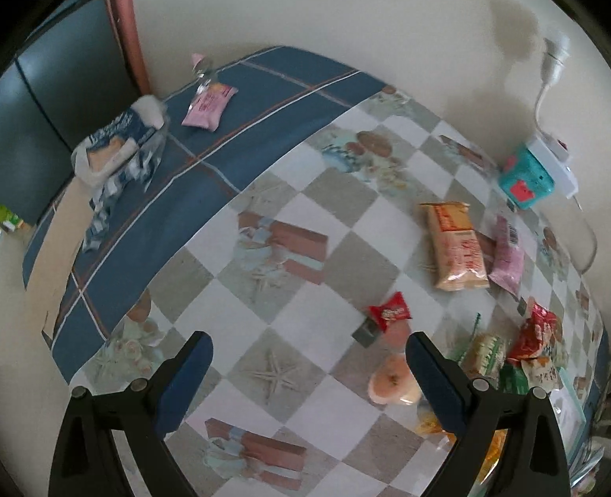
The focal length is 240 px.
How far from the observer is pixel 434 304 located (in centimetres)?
21.7

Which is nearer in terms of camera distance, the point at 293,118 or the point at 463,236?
the point at 463,236

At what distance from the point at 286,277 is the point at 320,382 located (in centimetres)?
9.7

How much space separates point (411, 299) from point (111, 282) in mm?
310

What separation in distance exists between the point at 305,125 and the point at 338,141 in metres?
0.050

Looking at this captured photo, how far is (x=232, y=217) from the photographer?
233mm

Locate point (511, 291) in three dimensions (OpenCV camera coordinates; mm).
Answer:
(246, 46, 209)

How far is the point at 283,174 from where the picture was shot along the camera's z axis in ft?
0.846

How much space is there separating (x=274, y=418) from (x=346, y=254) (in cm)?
16.3

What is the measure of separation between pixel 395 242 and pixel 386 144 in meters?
0.148

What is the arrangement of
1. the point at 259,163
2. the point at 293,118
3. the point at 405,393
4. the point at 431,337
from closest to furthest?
the point at 405,393
the point at 431,337
the point at 259,163
the point at 293,118

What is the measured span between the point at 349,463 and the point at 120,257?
30.7 centimetres

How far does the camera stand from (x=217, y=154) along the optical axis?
0.264 metres

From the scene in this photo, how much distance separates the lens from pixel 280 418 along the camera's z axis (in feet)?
0.546

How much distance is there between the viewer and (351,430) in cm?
16.6

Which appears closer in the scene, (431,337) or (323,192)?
(431,337)

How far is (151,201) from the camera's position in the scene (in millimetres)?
233

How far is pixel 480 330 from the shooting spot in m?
0.209

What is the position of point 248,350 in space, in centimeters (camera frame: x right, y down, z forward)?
(-4.8, 8.5, 18.7)

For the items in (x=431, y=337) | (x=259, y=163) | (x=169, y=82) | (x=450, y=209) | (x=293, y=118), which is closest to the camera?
(x=431, y=337)

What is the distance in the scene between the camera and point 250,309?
20.1 centimetres

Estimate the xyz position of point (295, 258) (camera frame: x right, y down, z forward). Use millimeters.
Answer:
(-9, 10, 222)

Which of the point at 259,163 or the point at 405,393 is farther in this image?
the point at 259,163
